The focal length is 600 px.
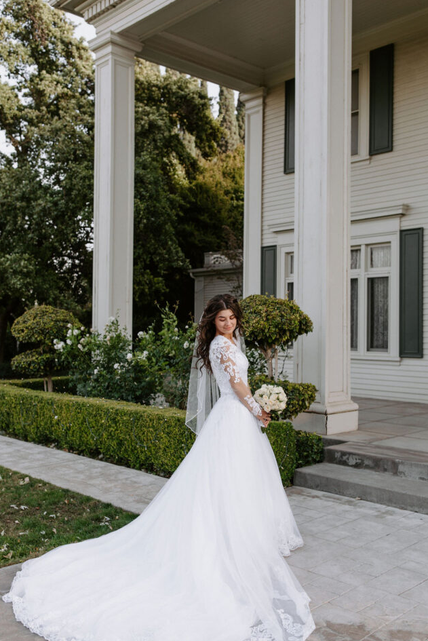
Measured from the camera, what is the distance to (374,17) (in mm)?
10289

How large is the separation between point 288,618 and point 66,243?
16831 millimetres

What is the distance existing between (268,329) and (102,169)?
5687 mm

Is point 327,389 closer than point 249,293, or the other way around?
point 327,389

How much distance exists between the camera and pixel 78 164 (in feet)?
57.7

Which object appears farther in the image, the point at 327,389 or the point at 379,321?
the point at 379,321

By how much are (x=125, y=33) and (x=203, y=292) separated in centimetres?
1077

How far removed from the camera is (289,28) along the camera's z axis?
10908mm

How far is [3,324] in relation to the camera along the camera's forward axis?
19.7m

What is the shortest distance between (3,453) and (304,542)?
4992 millimetres

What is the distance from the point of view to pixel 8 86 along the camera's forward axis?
62.9 ft

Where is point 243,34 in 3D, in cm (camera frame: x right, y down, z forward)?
(54, -532, 1113)

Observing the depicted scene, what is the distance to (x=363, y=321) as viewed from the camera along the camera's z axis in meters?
11.1

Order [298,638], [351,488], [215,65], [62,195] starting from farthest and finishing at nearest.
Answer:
[62,195] → [215,65] → [351,488] → [298,638]

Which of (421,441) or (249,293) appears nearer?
(421,441)

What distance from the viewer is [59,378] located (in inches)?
453

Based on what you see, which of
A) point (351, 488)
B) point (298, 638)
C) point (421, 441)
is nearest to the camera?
point (298, 638)

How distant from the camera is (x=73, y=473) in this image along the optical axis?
681 centimetres

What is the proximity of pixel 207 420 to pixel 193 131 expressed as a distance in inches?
811

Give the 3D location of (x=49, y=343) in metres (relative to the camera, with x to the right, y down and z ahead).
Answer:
(-2.75, 0.39, 10.01)

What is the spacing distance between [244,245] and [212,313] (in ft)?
30.6

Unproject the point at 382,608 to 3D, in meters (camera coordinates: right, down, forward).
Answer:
(0.96, 1.65, 3.43)

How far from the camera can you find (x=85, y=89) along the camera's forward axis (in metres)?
20.5
